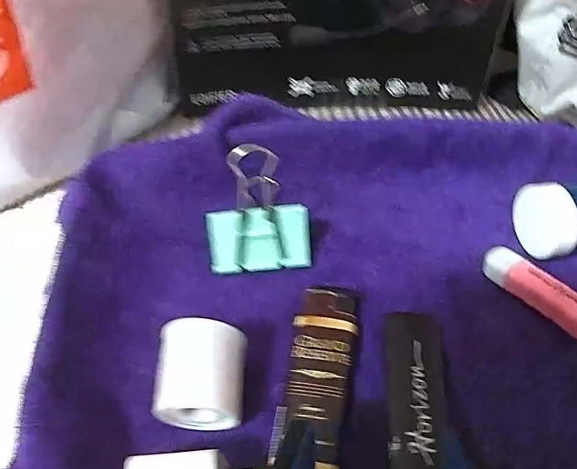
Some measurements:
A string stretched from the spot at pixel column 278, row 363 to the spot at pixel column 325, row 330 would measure 2.2 cm.
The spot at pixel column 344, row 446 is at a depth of 13.9 cm.
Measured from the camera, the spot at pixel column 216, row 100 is 28.2 cm away.
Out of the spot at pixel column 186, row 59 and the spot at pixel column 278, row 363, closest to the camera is the spot at pixel column 278, row 363.
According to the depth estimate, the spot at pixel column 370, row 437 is 14.1 cm from the camera.
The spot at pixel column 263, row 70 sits 27.0 cm from the camera.
